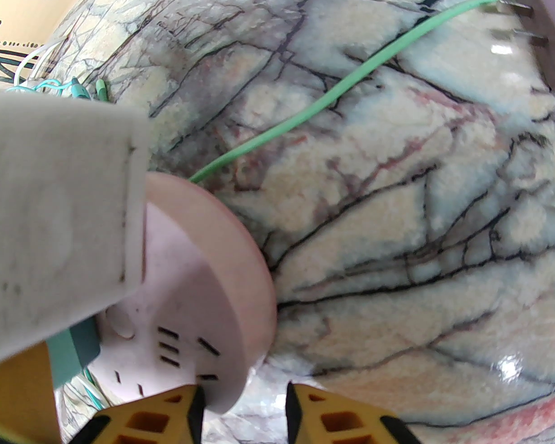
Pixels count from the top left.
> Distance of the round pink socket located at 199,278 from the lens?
about 3.2 in
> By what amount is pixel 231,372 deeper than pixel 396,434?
about 1.3 in
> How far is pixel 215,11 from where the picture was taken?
about 4.9 in
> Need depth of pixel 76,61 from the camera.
about 8.3 in
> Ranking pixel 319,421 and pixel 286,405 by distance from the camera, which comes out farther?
pixel 286,405
